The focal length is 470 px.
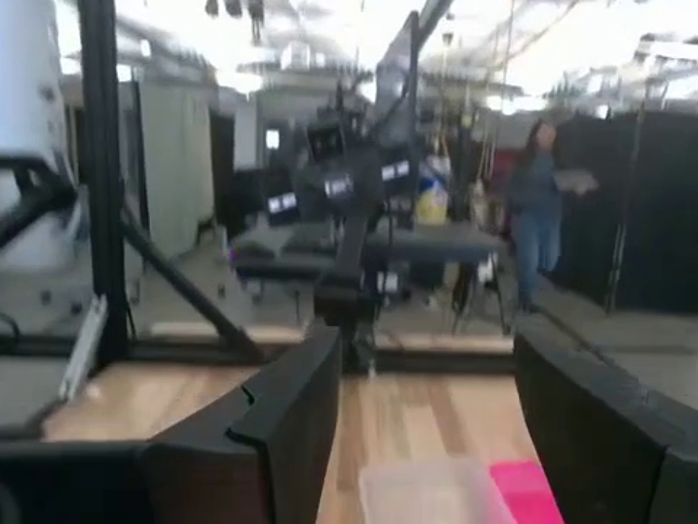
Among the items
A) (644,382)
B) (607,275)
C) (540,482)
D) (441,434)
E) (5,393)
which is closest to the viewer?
(540,482)

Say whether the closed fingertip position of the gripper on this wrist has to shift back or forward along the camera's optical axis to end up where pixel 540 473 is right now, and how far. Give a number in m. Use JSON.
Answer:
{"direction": "forward", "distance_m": 0.391}

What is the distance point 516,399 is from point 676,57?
17.206ft

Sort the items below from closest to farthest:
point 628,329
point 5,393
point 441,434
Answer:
point 441,434
point 5,393
point 628,329

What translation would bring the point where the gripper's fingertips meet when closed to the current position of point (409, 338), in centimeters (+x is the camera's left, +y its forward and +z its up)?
(-9.7, 78.2, -12.5)

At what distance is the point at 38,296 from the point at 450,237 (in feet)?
11.310

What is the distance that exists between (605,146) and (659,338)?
169.3 cm

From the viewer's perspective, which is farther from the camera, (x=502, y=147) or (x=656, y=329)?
(x=502, y=147)

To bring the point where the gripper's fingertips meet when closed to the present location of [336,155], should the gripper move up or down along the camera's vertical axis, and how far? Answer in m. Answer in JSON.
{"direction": "up", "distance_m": 0.147}

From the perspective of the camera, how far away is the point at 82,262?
444.4 cm

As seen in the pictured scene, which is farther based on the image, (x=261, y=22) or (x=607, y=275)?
(x=261, y=22)

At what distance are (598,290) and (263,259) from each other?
12.567 ft

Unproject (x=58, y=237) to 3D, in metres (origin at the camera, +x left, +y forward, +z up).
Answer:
(2.431, 4.129, 0.202)

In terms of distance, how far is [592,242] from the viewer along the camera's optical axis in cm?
416.8

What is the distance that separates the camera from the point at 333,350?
9.4 cm

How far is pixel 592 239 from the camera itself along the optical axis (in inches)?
164.04

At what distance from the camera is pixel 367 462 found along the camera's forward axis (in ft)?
1.791

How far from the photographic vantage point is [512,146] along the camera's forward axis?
4.737 metres

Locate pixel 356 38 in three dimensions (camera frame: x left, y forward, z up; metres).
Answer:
(-0.087, 4.773, 2.253)

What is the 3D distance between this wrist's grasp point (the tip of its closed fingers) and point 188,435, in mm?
61

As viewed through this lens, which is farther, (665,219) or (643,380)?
(665,219)

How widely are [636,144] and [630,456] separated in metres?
4.453

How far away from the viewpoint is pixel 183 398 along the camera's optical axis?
0.676m

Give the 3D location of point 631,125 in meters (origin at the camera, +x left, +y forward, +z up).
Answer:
(-2.339, 3.728, 1.126)

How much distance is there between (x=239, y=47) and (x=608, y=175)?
12.415ft

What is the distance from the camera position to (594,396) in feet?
0.229

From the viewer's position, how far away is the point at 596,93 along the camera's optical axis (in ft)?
15.041
